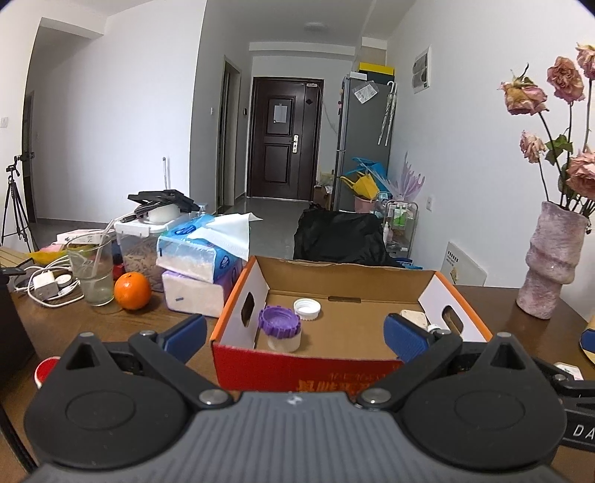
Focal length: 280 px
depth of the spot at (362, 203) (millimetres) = 2586
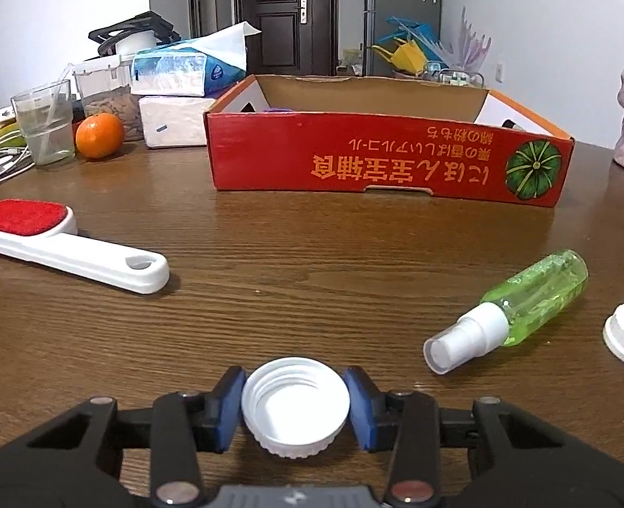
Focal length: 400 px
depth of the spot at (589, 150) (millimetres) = 556
